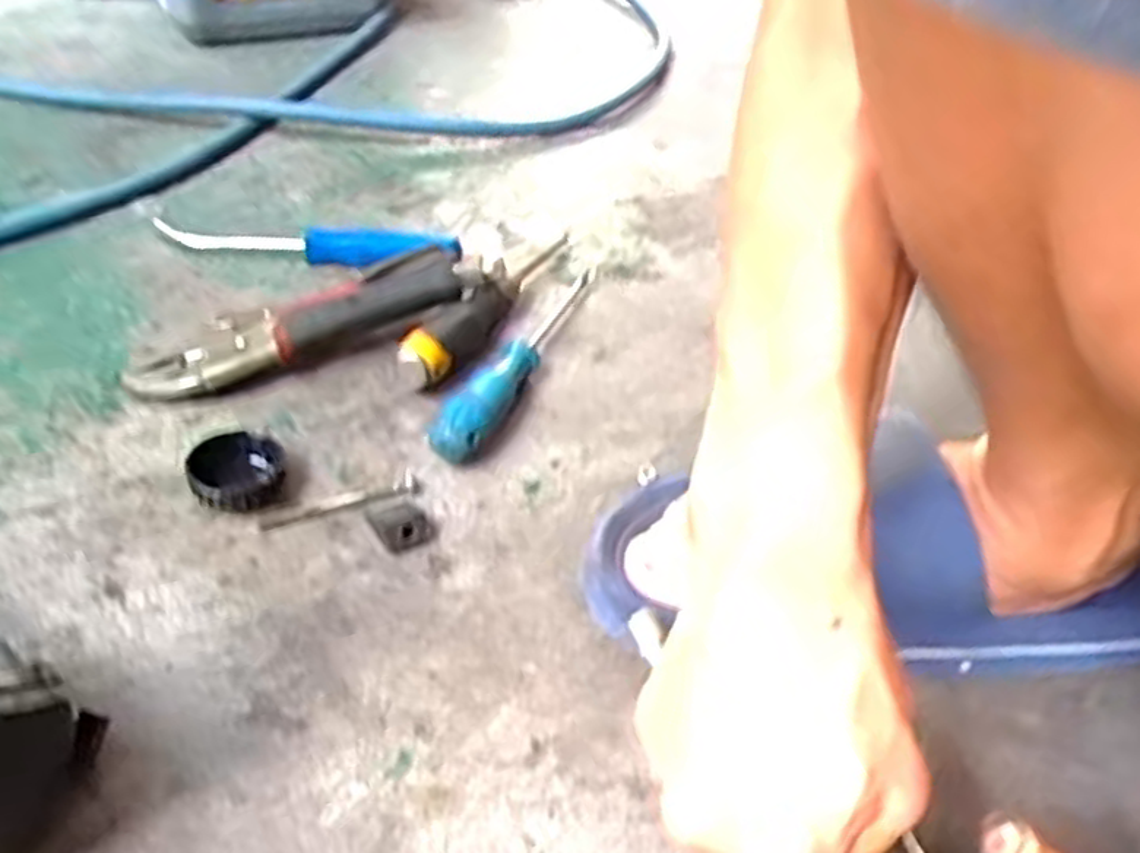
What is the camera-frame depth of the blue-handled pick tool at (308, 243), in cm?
61.7
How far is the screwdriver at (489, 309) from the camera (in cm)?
59.6
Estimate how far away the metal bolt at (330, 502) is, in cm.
46.5
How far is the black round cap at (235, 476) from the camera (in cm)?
46.3
